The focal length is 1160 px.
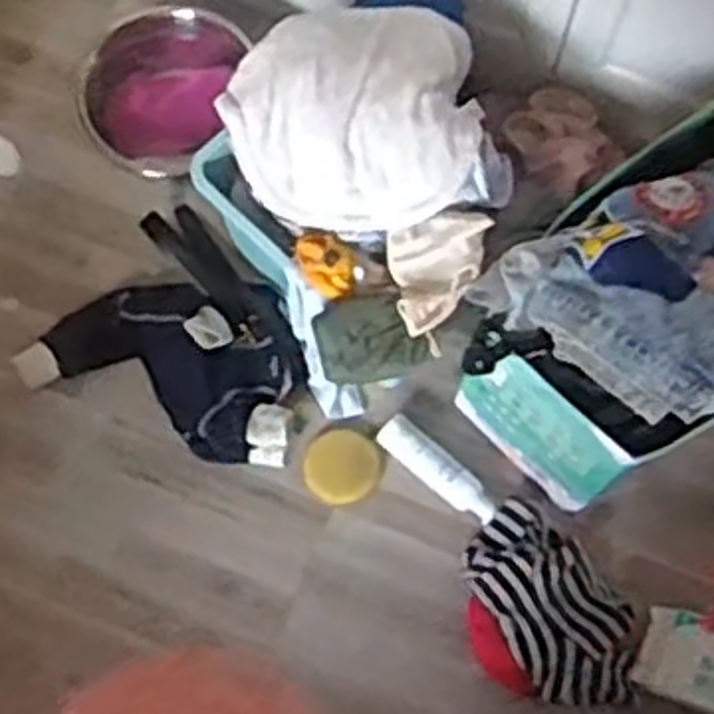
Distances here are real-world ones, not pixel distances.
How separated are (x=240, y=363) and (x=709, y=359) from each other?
616 mm

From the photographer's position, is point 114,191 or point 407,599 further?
point 114,191

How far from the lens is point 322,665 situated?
1.46 metres

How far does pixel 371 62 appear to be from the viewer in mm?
1339

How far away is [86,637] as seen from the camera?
147.8cm

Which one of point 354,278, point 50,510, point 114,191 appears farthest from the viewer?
point 114,191

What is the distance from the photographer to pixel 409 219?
136.8 cm

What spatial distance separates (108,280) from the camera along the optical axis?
1.58 metres

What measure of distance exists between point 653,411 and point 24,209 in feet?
2.99

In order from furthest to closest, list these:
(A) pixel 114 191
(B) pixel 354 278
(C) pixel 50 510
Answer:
(A) pixel 114 191
(C) pixel 50 510
(B) pixel 354 278

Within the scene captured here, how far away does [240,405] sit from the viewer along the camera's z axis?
154.3 cm

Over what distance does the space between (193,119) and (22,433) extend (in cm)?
49.2

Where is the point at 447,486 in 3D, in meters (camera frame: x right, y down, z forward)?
(0.119, 0.172, 1.521)

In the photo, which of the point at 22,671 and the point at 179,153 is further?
the point at 179,153

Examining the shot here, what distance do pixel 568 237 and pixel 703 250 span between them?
0.15m

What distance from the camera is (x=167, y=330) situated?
1567 mm

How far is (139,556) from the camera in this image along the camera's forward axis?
1.51 metres

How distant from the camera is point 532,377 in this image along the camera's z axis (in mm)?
1300

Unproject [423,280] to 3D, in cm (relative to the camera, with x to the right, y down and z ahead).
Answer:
(7.6, -8.7, 134.9)

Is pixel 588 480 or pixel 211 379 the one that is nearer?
pixel 588 480

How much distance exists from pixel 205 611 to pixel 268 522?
14.3 centimetres

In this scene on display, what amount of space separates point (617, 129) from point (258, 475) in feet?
2.27

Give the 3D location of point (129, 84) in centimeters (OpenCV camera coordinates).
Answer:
(-31.1, -37.1, 161.5)
